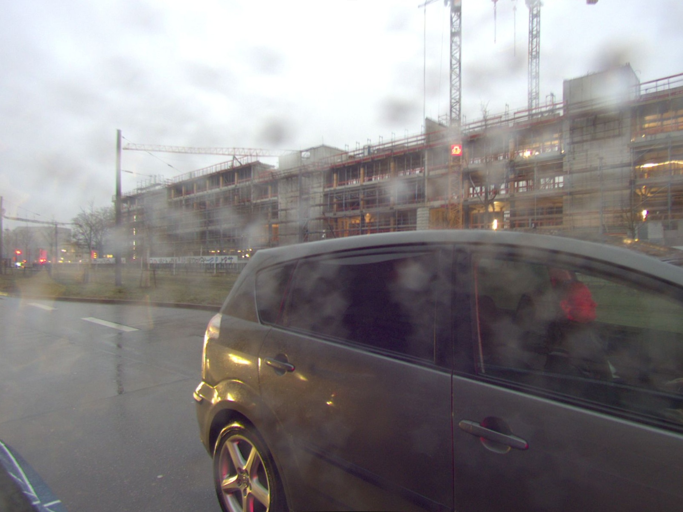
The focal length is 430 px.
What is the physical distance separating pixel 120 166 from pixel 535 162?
3814 centimetres

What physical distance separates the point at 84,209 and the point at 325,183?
3967 cm

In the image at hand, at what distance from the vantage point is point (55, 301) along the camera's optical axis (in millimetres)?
15951

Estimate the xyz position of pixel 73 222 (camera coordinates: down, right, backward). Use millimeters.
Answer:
(-2255, -18604, -30257)

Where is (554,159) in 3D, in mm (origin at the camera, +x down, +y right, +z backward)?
(-9473, 21551, -42291)

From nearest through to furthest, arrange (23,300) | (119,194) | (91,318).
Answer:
(91,318) → (23,300) → (119,194)

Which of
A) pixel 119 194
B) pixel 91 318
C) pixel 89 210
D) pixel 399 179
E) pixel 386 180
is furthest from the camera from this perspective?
pixel 386 180

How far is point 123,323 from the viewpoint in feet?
33.4

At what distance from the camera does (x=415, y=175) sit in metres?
53.9

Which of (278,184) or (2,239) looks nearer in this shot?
(2,239)

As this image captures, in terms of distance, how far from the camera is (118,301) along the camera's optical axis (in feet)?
48.0

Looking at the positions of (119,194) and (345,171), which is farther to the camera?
(345,171)

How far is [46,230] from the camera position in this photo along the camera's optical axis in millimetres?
37769

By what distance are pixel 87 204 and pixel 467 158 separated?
29491mm

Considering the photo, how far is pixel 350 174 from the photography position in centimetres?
6605

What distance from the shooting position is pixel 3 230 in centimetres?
5551

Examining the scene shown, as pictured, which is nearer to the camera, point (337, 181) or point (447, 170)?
point (447, 170)

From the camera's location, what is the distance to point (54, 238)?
3794 centimetres

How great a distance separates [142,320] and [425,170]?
46595 millimetres

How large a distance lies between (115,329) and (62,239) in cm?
3520

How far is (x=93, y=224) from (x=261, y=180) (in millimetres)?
47756

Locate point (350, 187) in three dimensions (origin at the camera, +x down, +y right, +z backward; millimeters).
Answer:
(-9753, 1418, -61956)

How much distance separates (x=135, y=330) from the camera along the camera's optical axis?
9.07 meters
